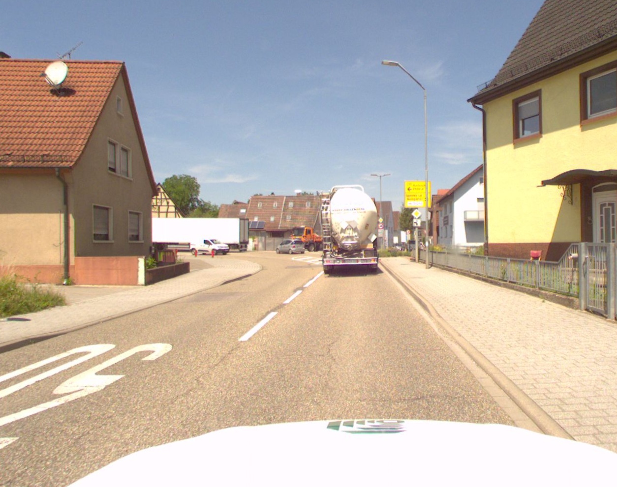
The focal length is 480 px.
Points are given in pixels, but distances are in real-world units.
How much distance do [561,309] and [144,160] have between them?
20.8 m

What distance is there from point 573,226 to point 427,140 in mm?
8749

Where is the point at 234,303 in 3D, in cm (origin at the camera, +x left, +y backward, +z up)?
(182, -1253, -153)

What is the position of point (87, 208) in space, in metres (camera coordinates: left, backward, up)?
(7.90, -18.31, 1.27)

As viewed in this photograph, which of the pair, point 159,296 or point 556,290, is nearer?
point 556,290

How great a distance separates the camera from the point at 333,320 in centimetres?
919

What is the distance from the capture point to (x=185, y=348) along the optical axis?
7.27 metres

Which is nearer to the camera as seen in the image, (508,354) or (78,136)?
(508,354)

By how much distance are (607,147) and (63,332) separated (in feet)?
46.7

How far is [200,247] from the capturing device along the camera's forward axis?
172 feet

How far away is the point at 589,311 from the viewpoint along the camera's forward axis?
8.20 metres

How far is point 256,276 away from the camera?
23.4m

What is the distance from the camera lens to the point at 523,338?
6539 millimetres

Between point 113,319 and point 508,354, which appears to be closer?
point 508,354

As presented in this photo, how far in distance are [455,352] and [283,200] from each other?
6911 cm

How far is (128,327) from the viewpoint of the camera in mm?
9380

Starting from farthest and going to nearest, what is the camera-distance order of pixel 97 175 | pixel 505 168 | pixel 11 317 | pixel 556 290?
pixel 97 175 > pixel 505 168 > pixel 11 317 > pixel 556 290

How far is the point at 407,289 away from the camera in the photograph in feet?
45.4

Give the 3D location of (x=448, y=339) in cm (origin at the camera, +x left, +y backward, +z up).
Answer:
(-217, -713, -145)

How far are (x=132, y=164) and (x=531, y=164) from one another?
1714 cm

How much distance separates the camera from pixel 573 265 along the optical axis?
8724 millimetres

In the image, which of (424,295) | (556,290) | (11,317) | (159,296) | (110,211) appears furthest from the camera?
(110,211)

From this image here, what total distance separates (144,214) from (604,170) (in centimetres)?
1994
